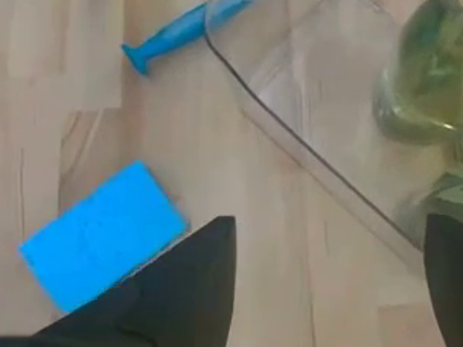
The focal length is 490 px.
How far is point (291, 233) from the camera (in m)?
0.367
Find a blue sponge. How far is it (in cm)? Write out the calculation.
Position in the image: (125, 224)
Endpoints: (41, 284), (162, 195)
Size in the image = √((162 - 41)² + (284 - 195)²) = 150 px
True size ≈ 10.2 cm
Distance from the camera = focal length × true size / size in the image = 490 × 10.2 / 150 = 33.3 cm
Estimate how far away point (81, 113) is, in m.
0.388
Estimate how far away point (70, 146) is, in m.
0.380
